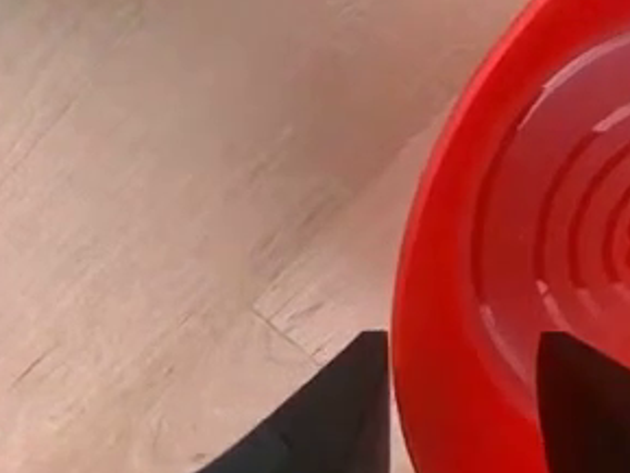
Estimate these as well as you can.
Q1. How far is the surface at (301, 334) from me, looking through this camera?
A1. approx. 13.9cm

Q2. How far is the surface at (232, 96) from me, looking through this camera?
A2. approx. 12.8cm

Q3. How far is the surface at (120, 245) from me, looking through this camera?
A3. approx. 13.6cm

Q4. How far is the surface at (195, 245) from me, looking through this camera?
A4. approx. 13.5cm

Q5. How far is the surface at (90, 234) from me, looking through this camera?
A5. approx. 13.6cm

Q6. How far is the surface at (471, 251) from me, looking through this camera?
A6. approx. 12.2cm

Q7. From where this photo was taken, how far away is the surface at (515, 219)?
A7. approx. 12.2cm

